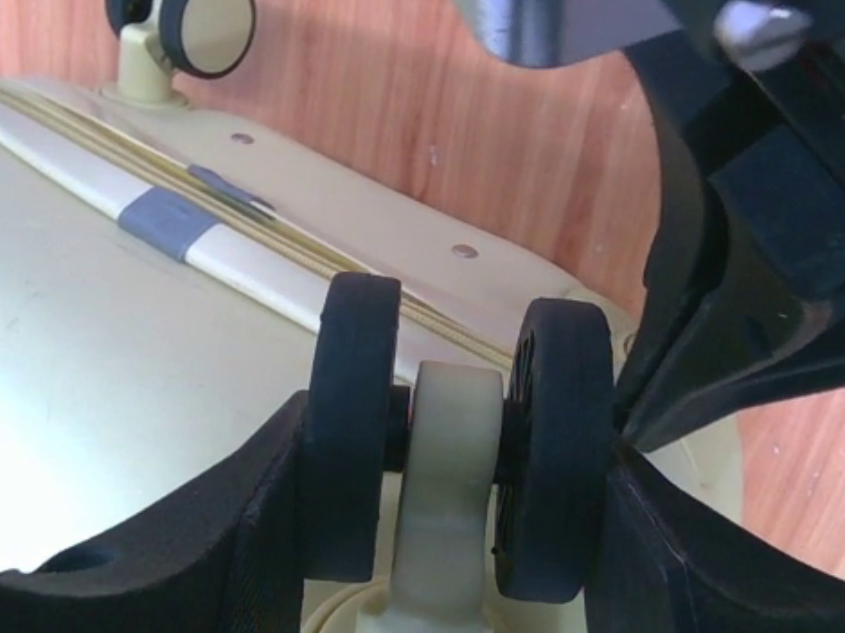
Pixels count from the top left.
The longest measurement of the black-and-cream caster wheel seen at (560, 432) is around 4.9 centimetres.
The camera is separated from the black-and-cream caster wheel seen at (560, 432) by 11.7 centimetres.
